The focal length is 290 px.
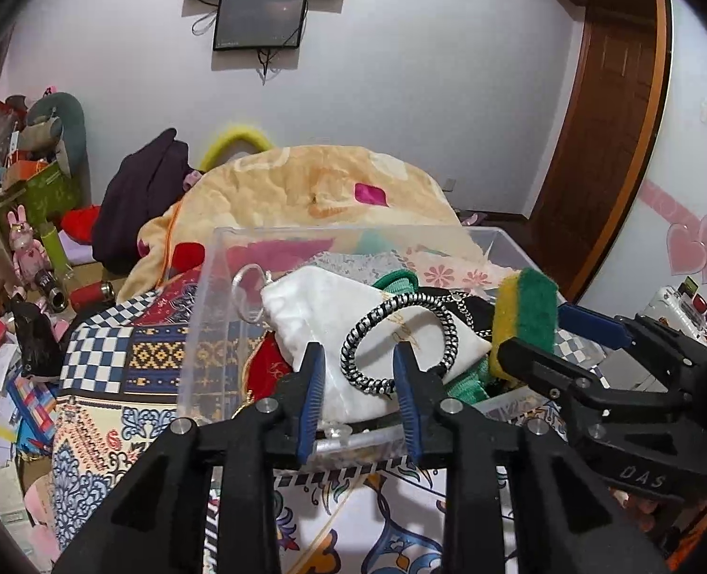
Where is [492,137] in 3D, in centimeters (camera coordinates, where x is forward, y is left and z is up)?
(158.6, -91.7, 98.6)

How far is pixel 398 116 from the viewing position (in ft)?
4.506

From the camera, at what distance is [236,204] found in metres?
0.616

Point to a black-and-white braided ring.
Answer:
(398, 341)

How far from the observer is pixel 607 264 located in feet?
3.199

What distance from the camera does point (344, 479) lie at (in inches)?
5.96

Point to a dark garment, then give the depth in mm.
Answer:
(143, 195), 556 mm

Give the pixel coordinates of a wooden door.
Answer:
(611, 115)

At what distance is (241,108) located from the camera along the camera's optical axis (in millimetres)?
1134

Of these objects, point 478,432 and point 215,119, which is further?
point 215,119

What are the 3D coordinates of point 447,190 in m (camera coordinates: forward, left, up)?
(1.798, -0.629, 0.642)

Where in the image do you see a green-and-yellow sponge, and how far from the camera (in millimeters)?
[526, 322], 137 millimeters

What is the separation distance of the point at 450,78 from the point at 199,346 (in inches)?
69.45

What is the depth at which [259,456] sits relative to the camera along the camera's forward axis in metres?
0.060

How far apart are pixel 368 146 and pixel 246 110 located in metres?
0.684

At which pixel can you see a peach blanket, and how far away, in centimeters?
[323, 185], 66.6 centimeters

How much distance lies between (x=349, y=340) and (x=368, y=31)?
1538 millimetres

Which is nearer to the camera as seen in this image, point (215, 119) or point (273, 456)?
point (273, 456)

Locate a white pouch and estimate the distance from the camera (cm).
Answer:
(323,313), 15.9 cm

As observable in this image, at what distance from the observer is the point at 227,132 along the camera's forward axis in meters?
1.191

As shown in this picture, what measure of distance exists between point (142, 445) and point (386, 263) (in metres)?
0.245

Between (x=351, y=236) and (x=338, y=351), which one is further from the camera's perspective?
(x=351, y=236)

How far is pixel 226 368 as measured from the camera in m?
0.163
